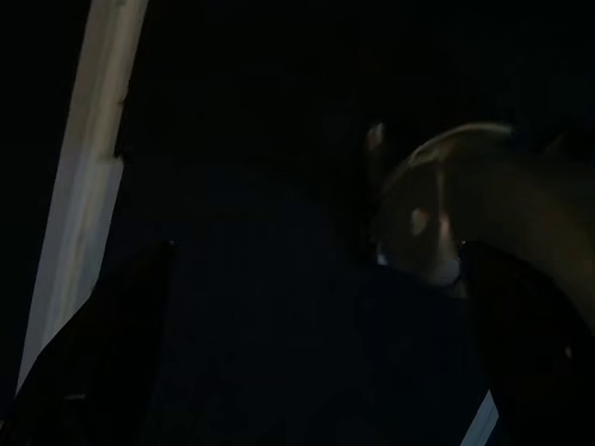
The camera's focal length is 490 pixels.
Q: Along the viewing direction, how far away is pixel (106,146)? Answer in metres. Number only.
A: 0.553
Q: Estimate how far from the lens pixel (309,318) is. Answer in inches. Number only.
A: 25.2
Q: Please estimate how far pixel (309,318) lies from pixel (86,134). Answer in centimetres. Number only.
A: 35.9
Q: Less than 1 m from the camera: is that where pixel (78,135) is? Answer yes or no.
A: Yes.
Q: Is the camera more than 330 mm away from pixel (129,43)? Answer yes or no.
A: Yes.
